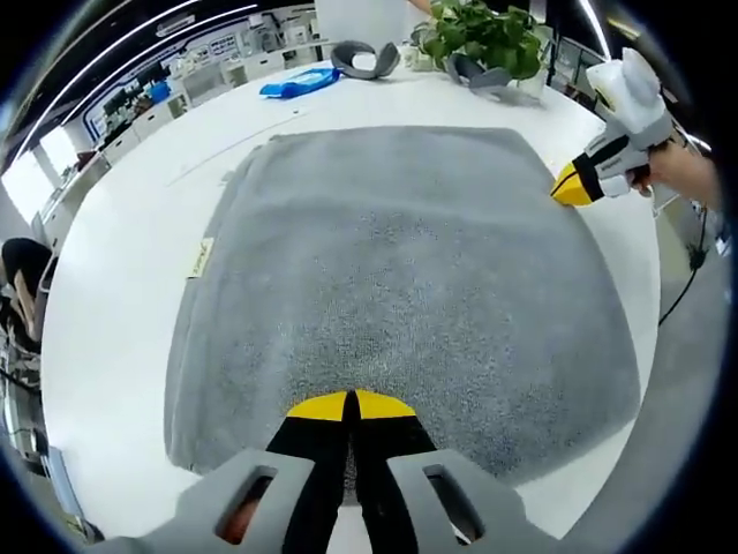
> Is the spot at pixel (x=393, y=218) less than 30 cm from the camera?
Yep.
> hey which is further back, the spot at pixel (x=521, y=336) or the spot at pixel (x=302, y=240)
The spot at pixel (x=302, y=240).
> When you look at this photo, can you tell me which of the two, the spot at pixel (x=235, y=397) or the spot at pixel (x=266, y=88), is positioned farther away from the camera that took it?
The spot at pixel (x=266, y=88).
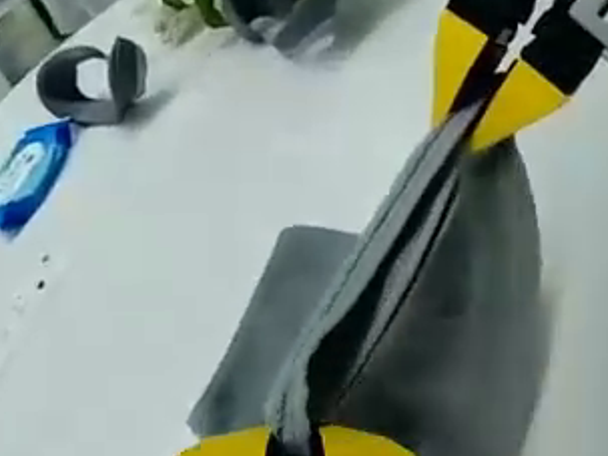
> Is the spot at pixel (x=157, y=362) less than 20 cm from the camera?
Nope.
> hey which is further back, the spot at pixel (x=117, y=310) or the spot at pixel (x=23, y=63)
The spot at pixel (x=23, y=63).
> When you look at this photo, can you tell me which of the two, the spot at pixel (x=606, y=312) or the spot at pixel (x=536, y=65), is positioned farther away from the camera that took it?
The spot at pixel (x=606, y=312).
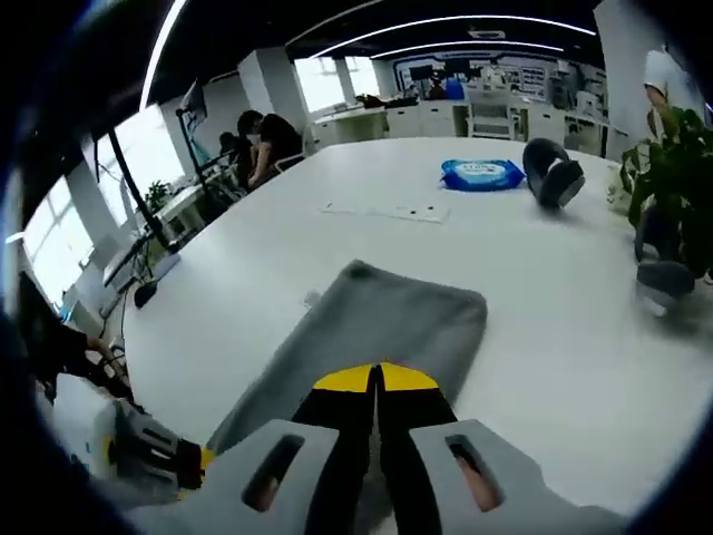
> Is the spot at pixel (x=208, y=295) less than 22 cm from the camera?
Nope.
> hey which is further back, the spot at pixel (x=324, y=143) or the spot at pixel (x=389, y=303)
The spot at pixel (x=324, y=143).
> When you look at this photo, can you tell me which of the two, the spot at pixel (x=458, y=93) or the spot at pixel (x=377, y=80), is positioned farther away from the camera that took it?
The spot at pixel (x=377, y=80).
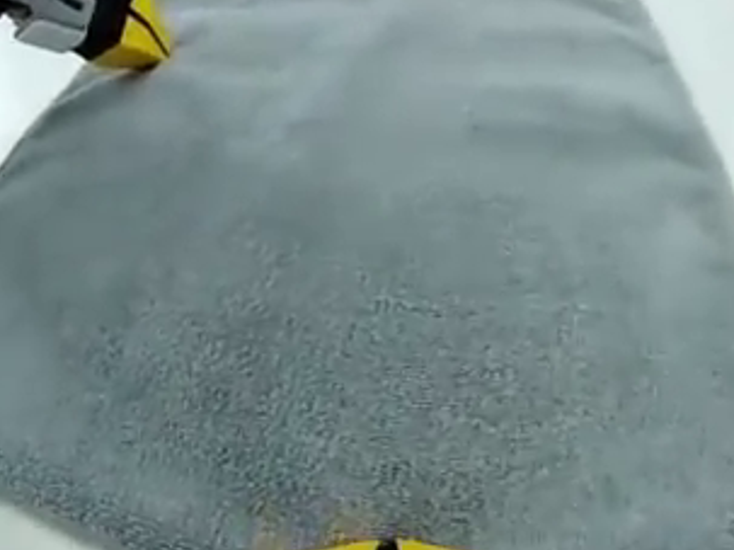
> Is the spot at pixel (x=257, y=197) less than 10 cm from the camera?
Nope.
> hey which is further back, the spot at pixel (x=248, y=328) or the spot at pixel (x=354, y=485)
The spot at pixel (x=248, y=328).
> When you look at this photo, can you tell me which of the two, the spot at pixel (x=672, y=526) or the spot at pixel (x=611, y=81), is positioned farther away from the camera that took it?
The spot at pixel (x=611, y=81).
